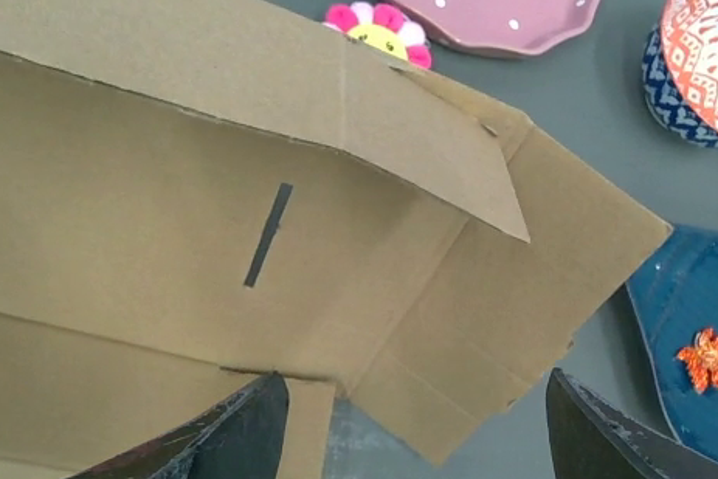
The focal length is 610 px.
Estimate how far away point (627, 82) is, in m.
0.432
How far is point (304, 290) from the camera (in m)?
0.264
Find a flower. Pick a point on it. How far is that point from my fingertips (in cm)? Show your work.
Where the fingertips would meet: at (415, 385), depth ~ 14.9 cm
Flower: at (380, 25), depth ~ 34.2 cm
Forward = object depth - fingertip depth = 34.2 - 14.9 = 19.3 cm
Right of the fingertips ~ -2.5 cm
Down from the fingertips ~ -17.7 cm
Total distance = sqrt(forward**2 + right**2 + down**2) = sqrt(19.3**2 + (-2.5)**2 + (-17.7)**2) = 26.3 cm
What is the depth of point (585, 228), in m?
0.226
